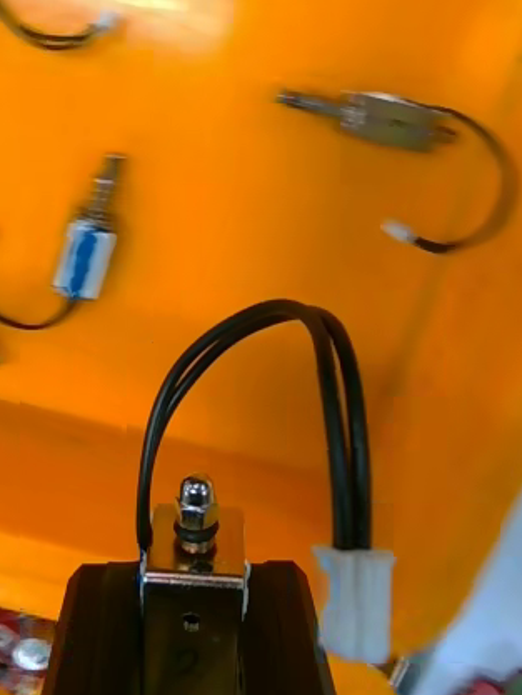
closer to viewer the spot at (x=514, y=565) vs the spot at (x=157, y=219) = The spot at (x=157, y=219)
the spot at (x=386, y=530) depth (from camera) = 24.9 centimeters
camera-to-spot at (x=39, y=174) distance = 22.0 centimeters
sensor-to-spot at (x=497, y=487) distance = 20.4 centimeters
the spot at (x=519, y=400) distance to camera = 19.2 centimeters
